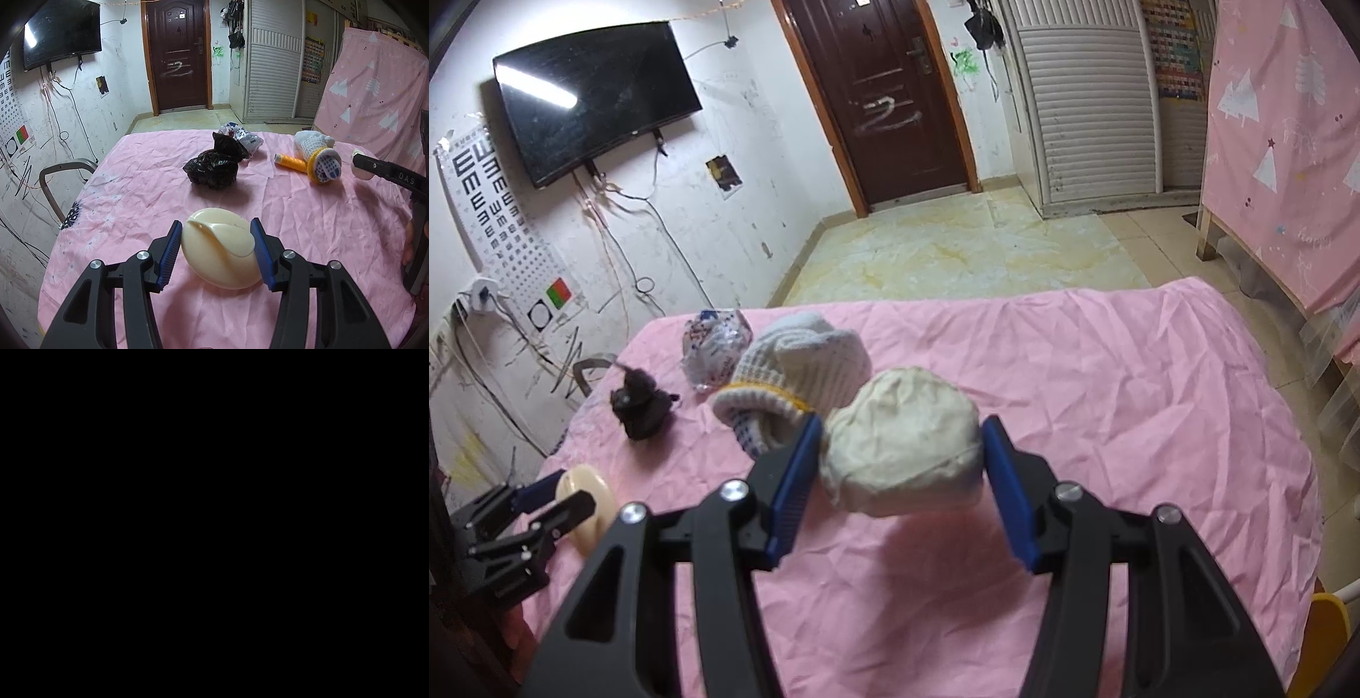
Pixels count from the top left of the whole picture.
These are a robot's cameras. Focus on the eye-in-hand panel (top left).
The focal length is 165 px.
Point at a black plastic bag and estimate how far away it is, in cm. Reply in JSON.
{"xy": [214, 168], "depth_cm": 16.8}
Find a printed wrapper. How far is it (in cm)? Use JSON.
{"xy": [245, 138], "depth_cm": 22.9}
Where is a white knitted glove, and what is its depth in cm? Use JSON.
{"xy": [315, 153], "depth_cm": 17.2}
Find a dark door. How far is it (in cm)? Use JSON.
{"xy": [178, 53], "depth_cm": 169.8}
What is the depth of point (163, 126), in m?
1.965
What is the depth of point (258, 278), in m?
0.103
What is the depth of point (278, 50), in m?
1.306
